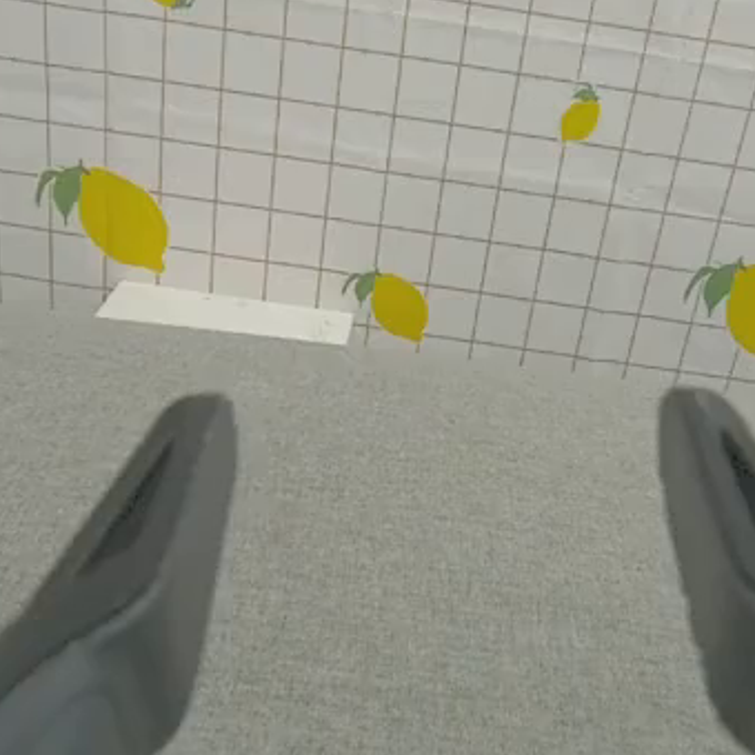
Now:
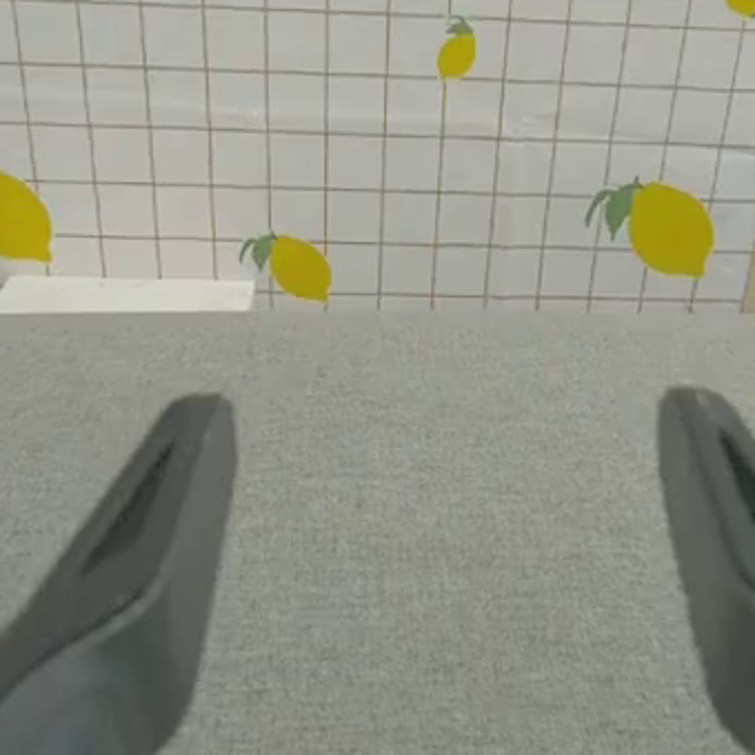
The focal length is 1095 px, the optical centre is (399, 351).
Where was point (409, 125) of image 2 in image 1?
[524, 182]
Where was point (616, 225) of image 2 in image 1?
[714, 302]
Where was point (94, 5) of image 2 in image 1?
[240, 34]
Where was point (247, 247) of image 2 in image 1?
[351, 281]
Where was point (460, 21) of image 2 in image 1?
[588, 88]
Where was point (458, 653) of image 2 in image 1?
[581, 707]
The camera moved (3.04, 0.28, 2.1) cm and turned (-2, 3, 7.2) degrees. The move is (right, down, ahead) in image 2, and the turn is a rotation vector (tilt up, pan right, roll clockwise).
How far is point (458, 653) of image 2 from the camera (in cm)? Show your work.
Match in image 1: (581, 707)
Lens distortion: small
Corrected for the turn = (581, 707) rotated by (2, -3, -7.2) degrees = (561, 641)
Parallax in x = 561 - 458 = 103 px
Pixels from centre = 561 - 399 = 162 px
Depth = (focal length * move right - pixels from centre * move ahead) / parallax = (1095 * 3.04 - 162 * 2.1) / 103 = (3328.8 - 340.2) / 103 = 2988.6 / 103 = 29.0 cm
